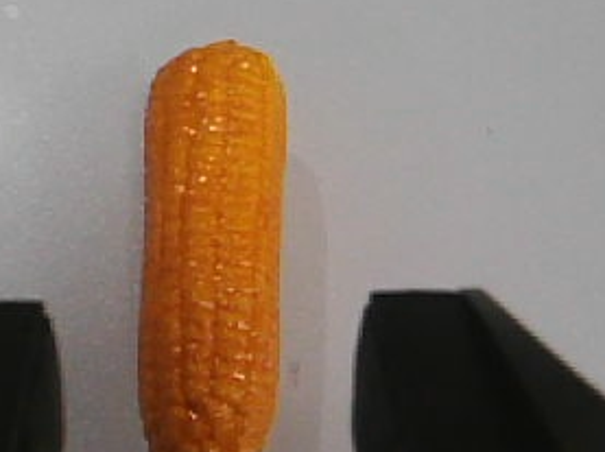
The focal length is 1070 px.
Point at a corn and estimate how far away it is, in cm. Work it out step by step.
Pixel: (215, 125)
Edges: (145, 275), (278, 279)
Size in the image = √((278 − 145)² + (279 − 275)²) = 133 px
Actual size ≈ 3.7 cm
Distance = focal length × actual size ÷ size in the image = 1070 × 3.7 ÷ 133 = 29.8 cm
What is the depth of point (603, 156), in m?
0.352
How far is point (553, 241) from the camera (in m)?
0.337
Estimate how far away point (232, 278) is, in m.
0.293
